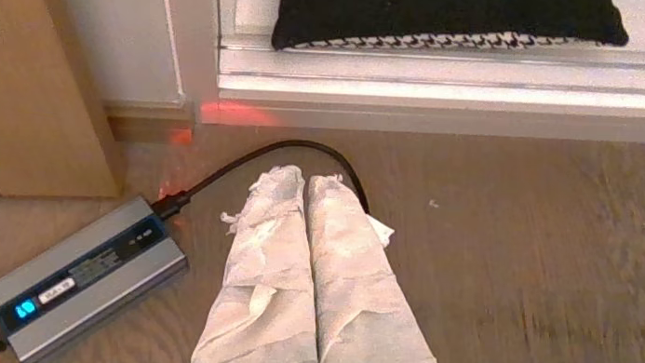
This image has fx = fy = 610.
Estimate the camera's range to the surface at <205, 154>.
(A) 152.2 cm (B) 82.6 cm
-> B
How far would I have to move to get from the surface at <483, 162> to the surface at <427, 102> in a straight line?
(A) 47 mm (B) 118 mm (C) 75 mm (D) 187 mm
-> B
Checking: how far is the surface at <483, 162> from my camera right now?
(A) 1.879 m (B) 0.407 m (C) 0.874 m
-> C
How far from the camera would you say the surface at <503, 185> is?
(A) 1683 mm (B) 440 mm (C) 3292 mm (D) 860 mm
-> D
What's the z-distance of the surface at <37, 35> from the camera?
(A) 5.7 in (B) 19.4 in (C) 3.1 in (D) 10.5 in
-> B
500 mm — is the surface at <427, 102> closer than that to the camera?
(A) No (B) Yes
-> A
